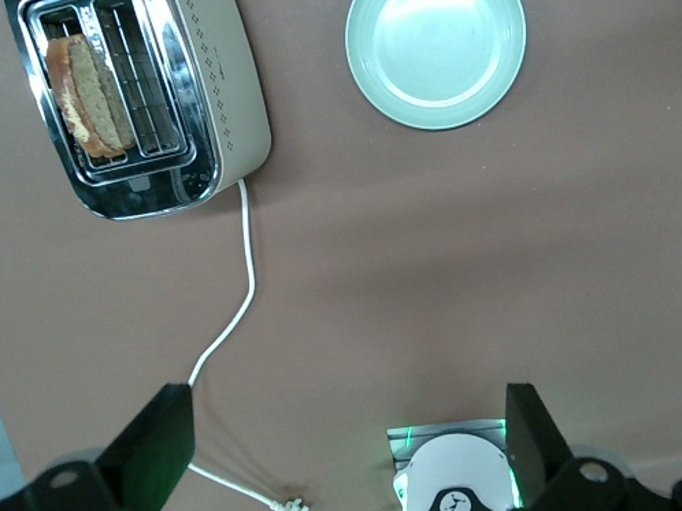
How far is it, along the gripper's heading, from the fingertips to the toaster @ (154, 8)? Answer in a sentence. The forward distance from the fingertips along the tool axis to the toaster @ (154, 8) is 298 mm.
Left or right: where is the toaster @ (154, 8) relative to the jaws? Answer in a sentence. To grasp the toaster @ (154, 8), the jaws have to slide left.
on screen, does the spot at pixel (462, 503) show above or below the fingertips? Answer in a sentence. The spot at pixel (462, 503) appears below the fingertips in the photo.
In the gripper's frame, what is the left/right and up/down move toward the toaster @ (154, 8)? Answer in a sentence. It's 185 mm left and 193 mm up in the gripper's frame.
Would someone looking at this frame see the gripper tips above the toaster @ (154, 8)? No.
